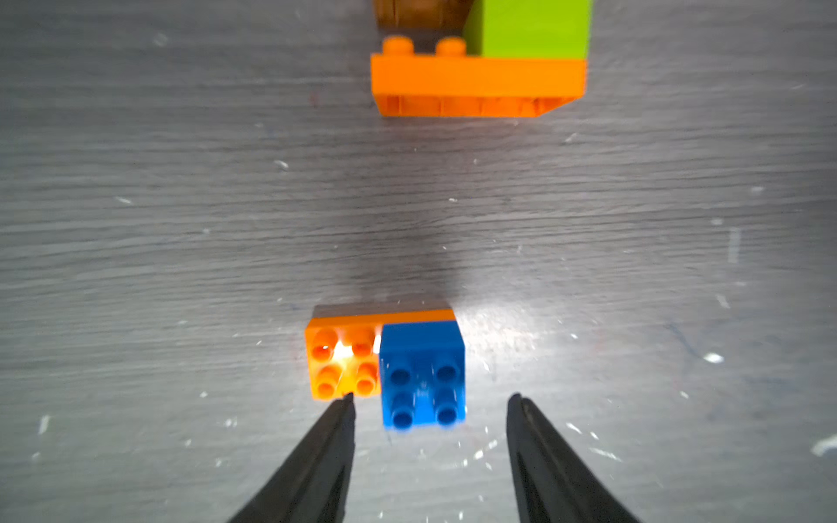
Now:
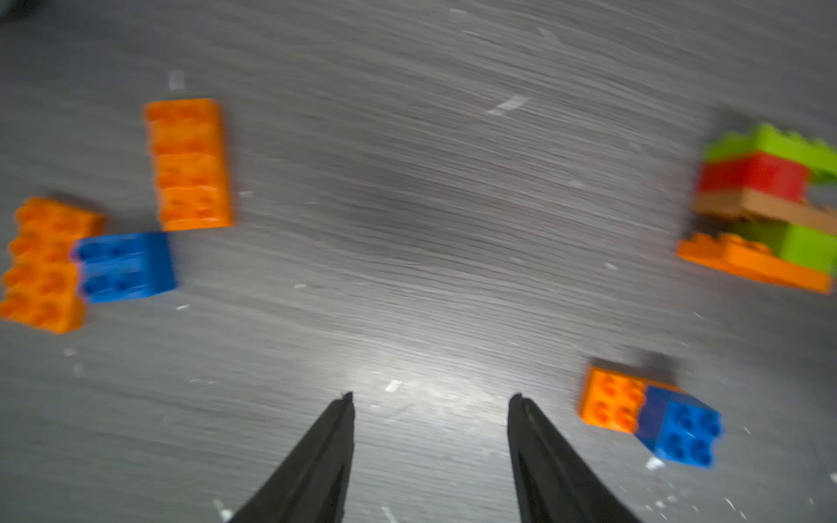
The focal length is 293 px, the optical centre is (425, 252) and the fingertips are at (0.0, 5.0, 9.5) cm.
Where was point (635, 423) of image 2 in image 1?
[375, 384]
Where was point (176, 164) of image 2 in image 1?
out of view
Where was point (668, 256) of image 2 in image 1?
[369, 118]
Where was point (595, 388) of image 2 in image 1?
[309, 352]
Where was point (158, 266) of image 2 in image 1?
out of view
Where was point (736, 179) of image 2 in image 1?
out of view
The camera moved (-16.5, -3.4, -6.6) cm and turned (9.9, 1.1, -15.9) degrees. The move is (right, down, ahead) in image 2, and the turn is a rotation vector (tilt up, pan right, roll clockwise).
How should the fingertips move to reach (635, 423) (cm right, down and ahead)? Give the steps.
In image 1: (375, 384)
Lens distortion: small
Corrected for the turn = (375, 384) rotated by (-9.9, -1.1, 15.9) degrees = (319, 428)
Shift in x = 319 - 635 = -316 px
Pixels from centre = 319 - 425 = -106 px
Depth = (focal length · move right - pixels from centre · move ahead) / shift = (293 · (-16.5) - (-106) · (-6.6)) / (-316) = (-4834.5 - 699.6) / (-316) = -5534.1 / (-316) = 17.5 cm
Right of the camera ≈ 12.5 cm
Down from the camera ≈ 9.6 cm
From the fingertips = (right, down, depth) - fingertips = (12.5, 9.6, 17.5) - (0.0, 5.0, 9.5) = (12.5, 4.6, 8.0) cm
Between the fingers? no
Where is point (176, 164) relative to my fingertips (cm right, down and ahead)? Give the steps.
In image 1: out of view, so can't triangulate
Depth ≈ 15.4 cm
Right of the camera ≈ -13.2 cm
Down from the camera ≈ -4.3 cm
From the fingertips = (right, down, depth) - fingertips = (-13.2, -4.3, 15.4) - (0.0, 5.0, 9.5) = (-13.2, -9.3, 5.9) cm
Between the fingers? no
